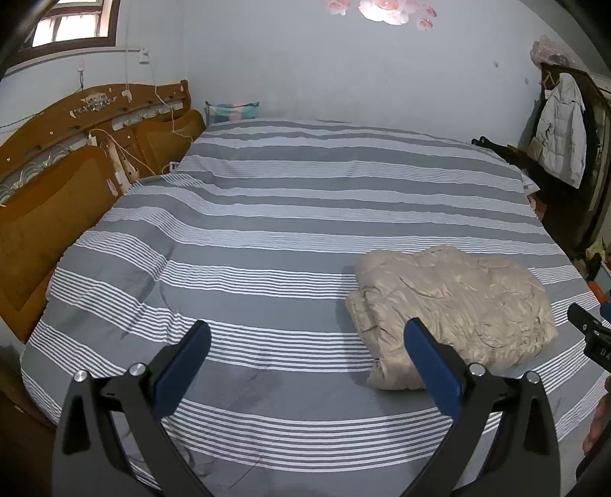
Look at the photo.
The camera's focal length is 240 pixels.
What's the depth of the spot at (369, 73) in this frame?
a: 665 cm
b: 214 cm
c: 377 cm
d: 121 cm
d
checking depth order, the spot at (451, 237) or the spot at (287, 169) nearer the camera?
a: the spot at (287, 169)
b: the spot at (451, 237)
b
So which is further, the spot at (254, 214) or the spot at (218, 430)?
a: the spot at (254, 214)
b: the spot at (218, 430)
a
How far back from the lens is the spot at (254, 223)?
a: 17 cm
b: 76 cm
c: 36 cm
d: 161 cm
b
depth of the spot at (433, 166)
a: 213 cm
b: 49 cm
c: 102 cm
c
